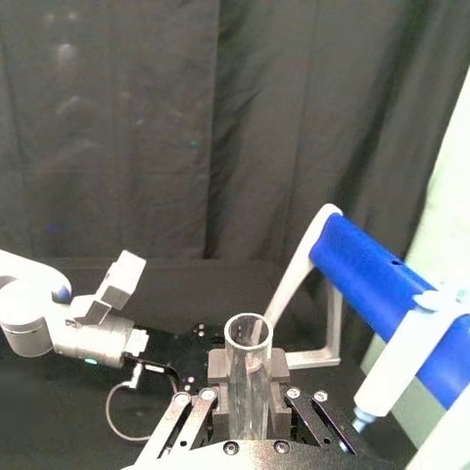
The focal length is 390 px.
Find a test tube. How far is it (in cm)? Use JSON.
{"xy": [248, 330], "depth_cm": 16.2}
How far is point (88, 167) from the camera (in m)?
0.781
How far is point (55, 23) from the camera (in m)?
0.663
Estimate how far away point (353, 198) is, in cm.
87.3
